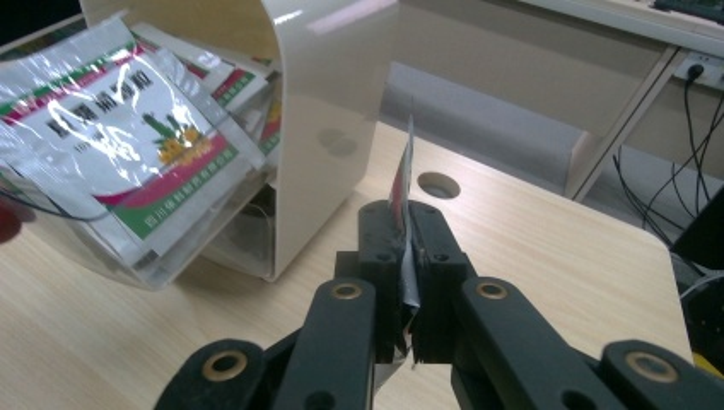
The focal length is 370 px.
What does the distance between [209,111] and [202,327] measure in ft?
0.494

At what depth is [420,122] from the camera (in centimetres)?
187.6

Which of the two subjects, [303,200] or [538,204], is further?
[538,204]

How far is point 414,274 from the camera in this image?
0.278ft

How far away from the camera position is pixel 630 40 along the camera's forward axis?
47.20 inches

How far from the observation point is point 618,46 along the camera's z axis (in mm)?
1222

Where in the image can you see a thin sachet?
[407,212]

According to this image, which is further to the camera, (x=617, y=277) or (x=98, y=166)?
(x=617, y=277)

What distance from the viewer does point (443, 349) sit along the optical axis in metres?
0.079

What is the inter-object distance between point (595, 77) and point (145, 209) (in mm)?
1530

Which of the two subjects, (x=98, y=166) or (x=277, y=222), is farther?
(x=277, y=222)

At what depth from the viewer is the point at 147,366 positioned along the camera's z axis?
22.4 centimetres

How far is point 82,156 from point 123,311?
150 mm

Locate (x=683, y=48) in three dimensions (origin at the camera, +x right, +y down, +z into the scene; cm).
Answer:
(100.7, -48.7, 115.3)

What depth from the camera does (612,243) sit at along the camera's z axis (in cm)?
39.1

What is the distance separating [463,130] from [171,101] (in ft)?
6.049

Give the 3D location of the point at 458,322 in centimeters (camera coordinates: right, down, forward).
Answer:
(2.0, 2.4, 7.7)

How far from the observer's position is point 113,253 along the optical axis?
14.4 cm
